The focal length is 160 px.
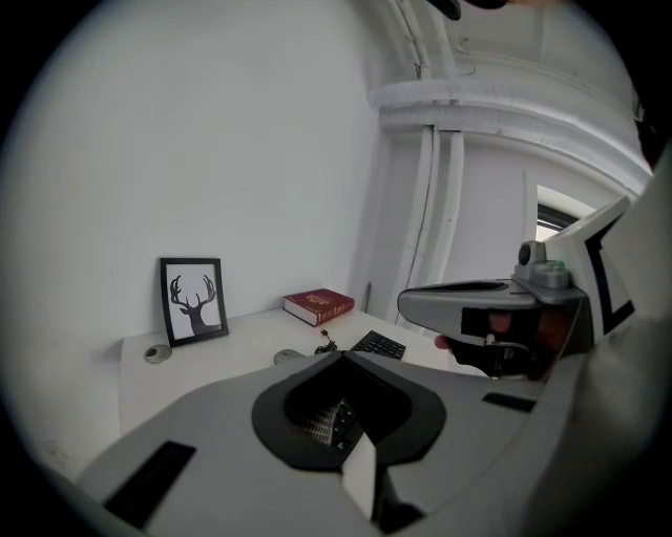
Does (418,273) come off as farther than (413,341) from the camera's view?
Yes

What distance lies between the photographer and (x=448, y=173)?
747 millimetres

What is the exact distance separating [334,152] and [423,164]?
0.603 m

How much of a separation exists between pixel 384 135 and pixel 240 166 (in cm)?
110.6

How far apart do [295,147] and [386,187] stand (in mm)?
878

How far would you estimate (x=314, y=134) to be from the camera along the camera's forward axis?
49.6cm

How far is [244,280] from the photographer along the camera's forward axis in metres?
0.445

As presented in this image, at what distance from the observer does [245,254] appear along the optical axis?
43.1cm

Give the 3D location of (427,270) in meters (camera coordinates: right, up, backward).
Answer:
(0.525, -0.001, -0.850)

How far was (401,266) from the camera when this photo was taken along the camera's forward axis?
3.039 ft

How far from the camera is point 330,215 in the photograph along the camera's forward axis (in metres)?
0.700

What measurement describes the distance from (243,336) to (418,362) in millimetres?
489

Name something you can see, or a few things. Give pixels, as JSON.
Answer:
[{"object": "mouse", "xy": [286, 357]}]

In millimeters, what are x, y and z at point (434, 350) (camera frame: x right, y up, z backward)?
(324, -273, -451)

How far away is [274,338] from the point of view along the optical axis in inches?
15.57

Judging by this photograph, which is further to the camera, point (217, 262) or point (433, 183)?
point (433, 183)

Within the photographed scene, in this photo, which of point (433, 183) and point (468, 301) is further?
point (433, 183)

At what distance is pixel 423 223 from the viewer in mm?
846
